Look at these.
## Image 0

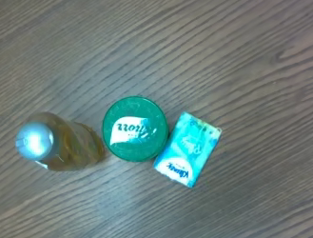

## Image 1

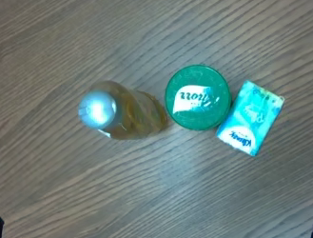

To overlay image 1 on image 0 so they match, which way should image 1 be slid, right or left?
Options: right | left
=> left
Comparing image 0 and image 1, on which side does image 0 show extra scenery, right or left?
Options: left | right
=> right
